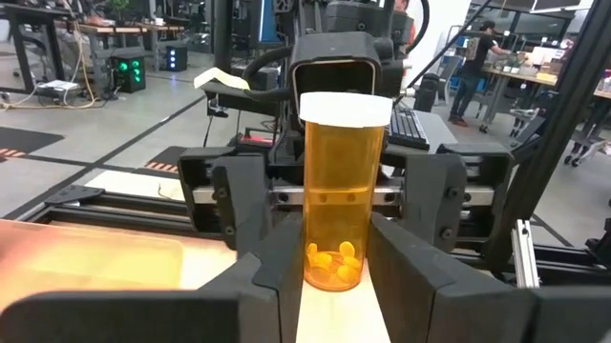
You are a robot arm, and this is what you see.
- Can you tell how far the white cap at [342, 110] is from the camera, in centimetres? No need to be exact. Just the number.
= 8
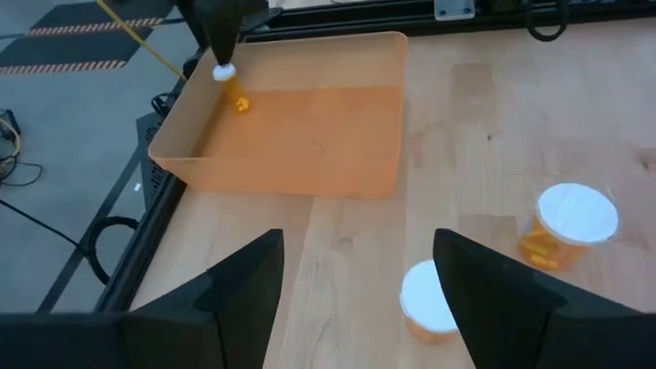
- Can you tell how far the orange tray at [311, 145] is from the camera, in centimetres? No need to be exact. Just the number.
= 38
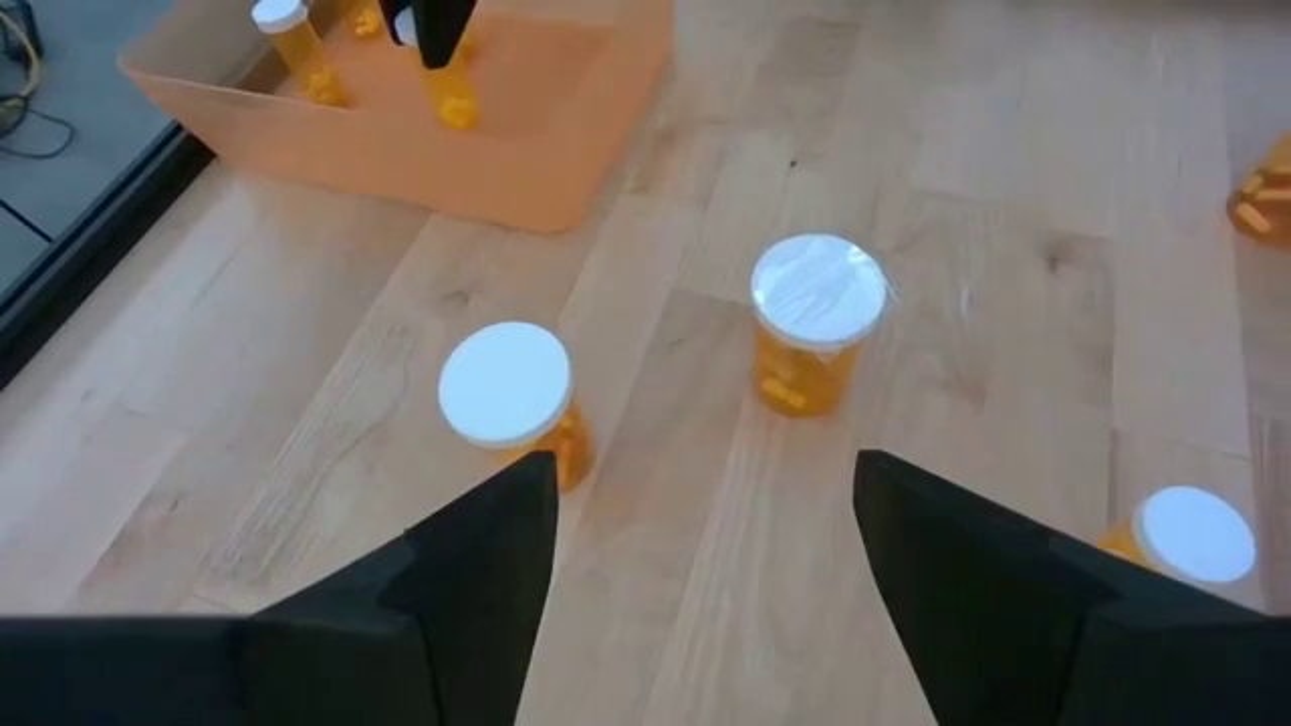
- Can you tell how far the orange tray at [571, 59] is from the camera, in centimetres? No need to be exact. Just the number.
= 40
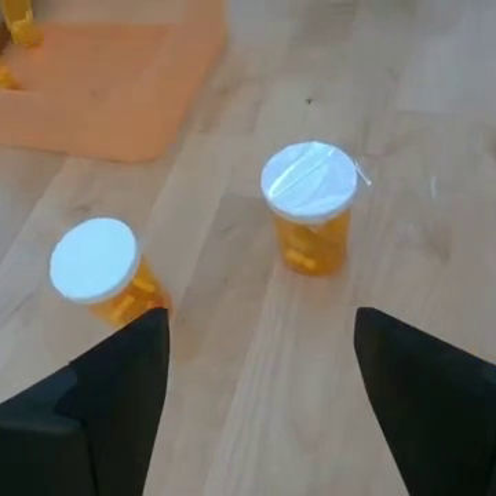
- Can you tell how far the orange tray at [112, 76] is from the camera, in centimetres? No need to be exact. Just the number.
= 39
